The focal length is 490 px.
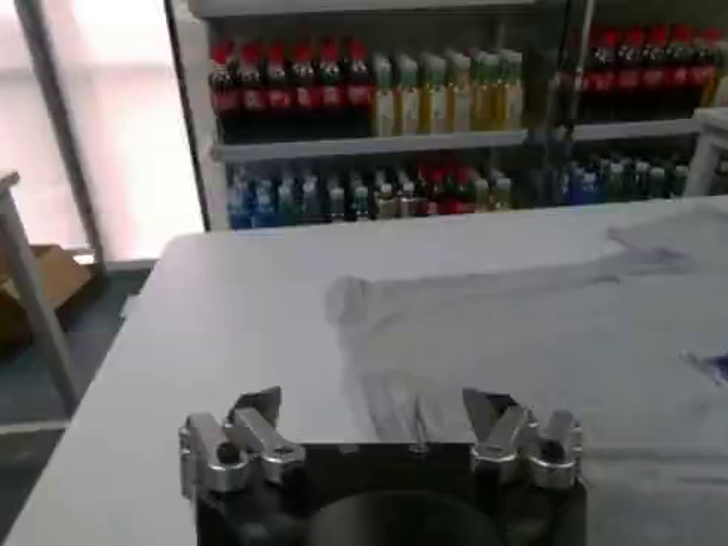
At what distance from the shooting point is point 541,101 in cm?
134.5

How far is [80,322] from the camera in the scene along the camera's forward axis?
1.812 meters

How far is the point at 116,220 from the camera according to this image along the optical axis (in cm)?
201.0

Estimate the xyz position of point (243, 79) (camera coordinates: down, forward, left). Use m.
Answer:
(-0.514, 1.293, 0.320)

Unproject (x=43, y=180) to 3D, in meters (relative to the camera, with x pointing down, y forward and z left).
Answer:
(-0.377, 1.932, 1.303)

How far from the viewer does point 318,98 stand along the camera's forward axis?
4.343 ft

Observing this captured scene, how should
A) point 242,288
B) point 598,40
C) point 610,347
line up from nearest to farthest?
1. point 610,347
2. point 242,288
3. point 598,40

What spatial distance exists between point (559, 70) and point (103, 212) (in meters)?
1.759

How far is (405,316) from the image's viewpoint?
46.6cm

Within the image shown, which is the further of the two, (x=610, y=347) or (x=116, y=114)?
(x=116, y=114)

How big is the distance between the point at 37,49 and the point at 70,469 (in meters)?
1.935

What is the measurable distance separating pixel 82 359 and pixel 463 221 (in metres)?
1.493

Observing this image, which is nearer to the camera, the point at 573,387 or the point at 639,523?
the point at 639,523

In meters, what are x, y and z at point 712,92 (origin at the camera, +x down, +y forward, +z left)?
(-0.523, 1.456, -1.011)

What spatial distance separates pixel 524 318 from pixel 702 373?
0.140 meters

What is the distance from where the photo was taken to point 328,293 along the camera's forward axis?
50.9 cm

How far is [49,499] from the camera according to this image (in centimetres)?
29.2

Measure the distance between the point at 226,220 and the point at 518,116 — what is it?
0.905 metres

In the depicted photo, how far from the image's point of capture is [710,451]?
1.043ft

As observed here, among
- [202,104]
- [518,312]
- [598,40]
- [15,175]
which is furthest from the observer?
[598,40]

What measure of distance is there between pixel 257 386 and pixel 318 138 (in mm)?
1068

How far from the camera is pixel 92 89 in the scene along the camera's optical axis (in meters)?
1.782

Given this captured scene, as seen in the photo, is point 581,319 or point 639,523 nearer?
point 639,523
